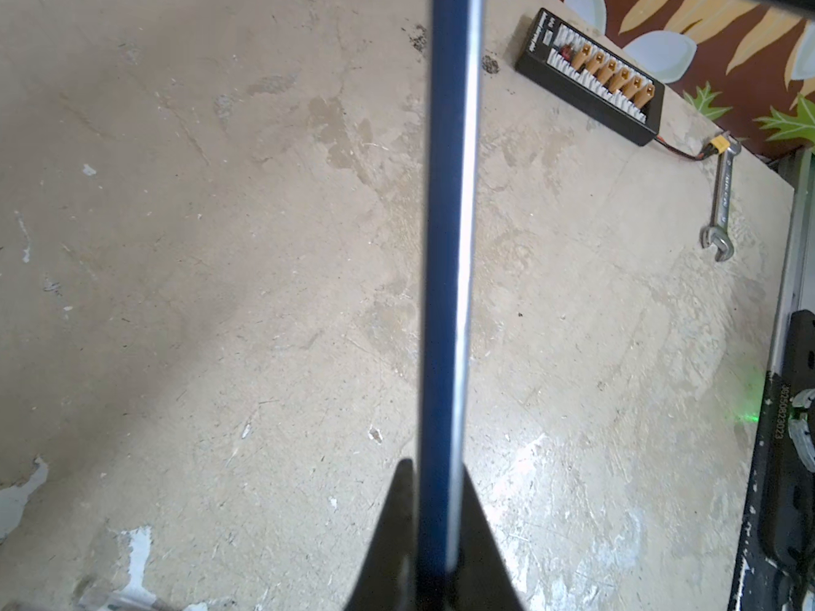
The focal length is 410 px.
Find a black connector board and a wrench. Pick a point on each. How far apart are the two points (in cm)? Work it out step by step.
Black connector board: at (552, 45), depth ≈ 37.7 cm
Wrench: at (712, 236), depth ≈ 37.5 cm
Gap across the image ≈ 21.8 cm
Depth gap = 37.7 − 37.5 = 0.2 cm
Straight-line distance = √(gap across the image² + depth gap²) = √(21.8² + 0.2²) = 21.8 cm
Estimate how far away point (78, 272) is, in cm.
22.6
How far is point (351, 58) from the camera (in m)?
0.330
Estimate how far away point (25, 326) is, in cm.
21.1
